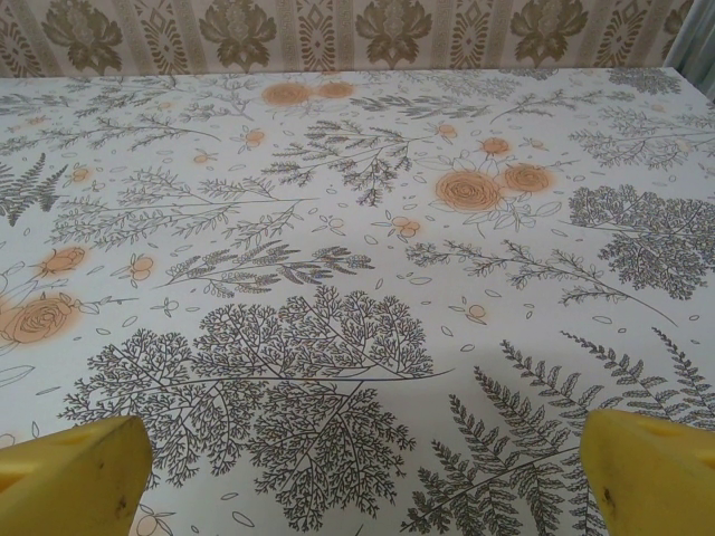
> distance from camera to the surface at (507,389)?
The distance between the camera and the surface at (507,389) comes out to 184mm.
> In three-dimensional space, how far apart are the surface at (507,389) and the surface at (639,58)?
The Euclidean distance from the surface at (507,389) to the surface at (639,58) measures 408mm.
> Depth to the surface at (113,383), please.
The depth of the surface at (113,383) is 187mm.
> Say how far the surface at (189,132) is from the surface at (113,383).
Straight-line distance, the surface at (189,132) to the surface at (113,383): 203mm.
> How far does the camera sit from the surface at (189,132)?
Along the camera's viewing axis, the surface at (189,132) is 322mm out.
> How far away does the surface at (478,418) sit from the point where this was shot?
By my estimate, the surface at (478,418) is 175mm from the camera.
